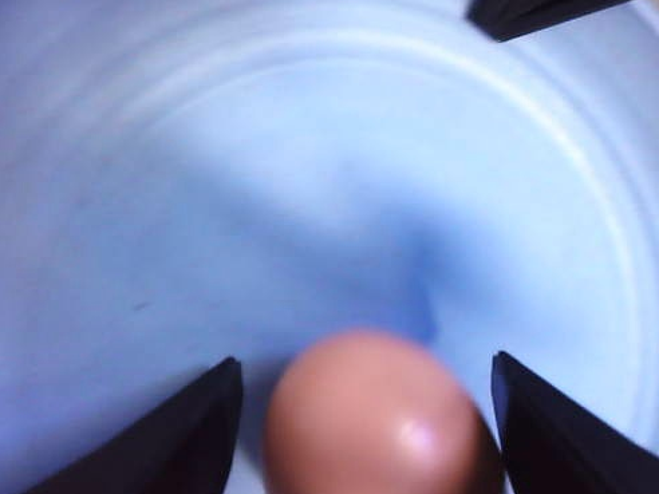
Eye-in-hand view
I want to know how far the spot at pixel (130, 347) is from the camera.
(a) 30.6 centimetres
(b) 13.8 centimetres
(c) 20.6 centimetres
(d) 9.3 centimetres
(b) 13.8 centimetres
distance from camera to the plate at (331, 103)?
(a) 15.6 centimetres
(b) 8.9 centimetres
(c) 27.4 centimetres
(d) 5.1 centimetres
(a) 15.6 centimetres
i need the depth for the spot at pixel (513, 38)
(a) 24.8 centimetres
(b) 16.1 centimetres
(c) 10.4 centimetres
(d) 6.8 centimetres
(b) 16.1 centimetres
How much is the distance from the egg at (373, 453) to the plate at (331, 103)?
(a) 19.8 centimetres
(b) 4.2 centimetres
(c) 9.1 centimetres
(c) 9.1 centimetres
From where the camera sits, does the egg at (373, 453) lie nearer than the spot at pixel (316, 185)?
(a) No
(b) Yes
(b) Yes
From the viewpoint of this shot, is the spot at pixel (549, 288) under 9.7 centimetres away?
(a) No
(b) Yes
(a) No
